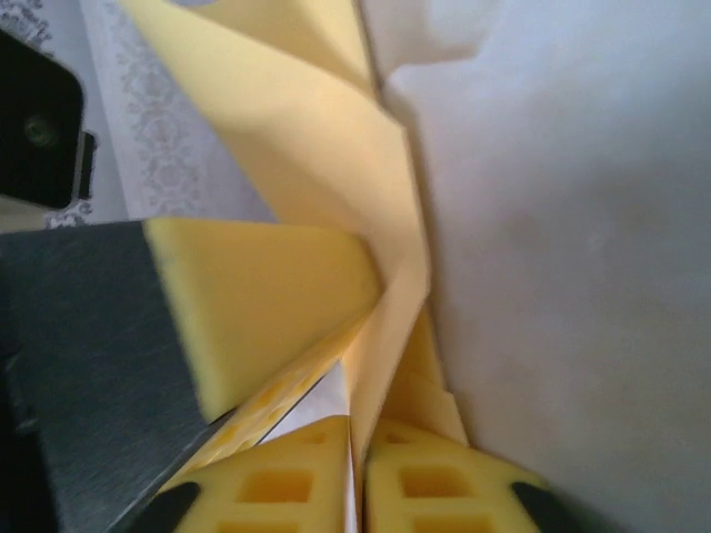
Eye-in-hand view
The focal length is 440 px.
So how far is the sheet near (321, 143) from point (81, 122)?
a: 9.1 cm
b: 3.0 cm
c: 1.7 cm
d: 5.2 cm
a
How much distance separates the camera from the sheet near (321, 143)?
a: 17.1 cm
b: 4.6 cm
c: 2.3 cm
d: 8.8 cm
d
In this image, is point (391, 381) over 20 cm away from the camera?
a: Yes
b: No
b
